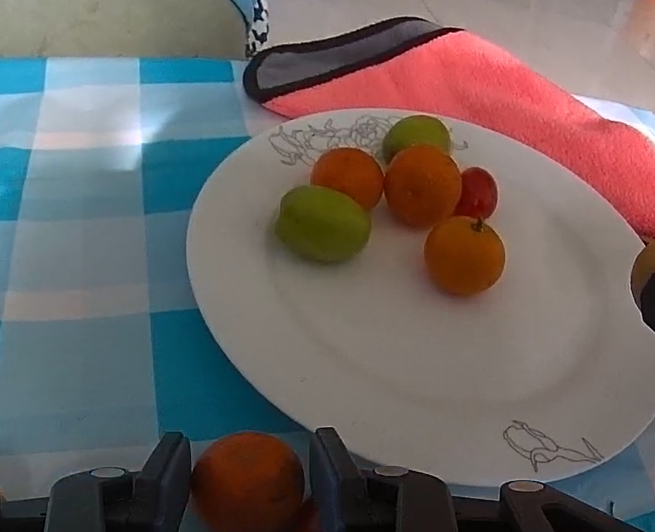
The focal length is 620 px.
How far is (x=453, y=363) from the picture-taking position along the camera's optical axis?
217mm

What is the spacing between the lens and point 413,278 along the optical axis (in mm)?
245

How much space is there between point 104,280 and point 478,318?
14.6 centimetres

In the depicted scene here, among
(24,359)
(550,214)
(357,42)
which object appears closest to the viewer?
(24,359)

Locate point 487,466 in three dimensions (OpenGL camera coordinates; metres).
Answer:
(0.050, -0.060, -0.178)

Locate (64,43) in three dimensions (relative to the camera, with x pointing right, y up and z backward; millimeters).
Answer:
(-158, 139, -338)

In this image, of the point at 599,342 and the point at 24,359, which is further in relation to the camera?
the point at 599,342

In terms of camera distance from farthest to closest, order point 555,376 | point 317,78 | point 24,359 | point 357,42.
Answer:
point 357,42, point 317,78, point 555,376, point 24,359

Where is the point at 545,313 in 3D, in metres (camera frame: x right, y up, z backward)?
(0.089, -0.018, -0.241)

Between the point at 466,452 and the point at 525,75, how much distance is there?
0.24 m

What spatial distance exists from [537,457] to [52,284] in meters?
0.19

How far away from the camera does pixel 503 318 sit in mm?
236

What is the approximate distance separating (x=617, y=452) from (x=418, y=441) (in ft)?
0.23

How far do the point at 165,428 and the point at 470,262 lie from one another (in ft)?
0.41

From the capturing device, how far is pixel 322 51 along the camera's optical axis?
0.36 metres

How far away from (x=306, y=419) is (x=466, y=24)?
131.5cm

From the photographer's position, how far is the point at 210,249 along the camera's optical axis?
0.744ft

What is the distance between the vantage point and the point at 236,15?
0.37m

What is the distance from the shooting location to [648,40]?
1586 millimetres

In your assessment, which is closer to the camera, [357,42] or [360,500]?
[360,500]

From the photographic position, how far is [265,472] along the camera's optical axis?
5.55 inches

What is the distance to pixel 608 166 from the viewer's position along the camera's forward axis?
295 millimetres

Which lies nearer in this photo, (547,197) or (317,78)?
(547,197)
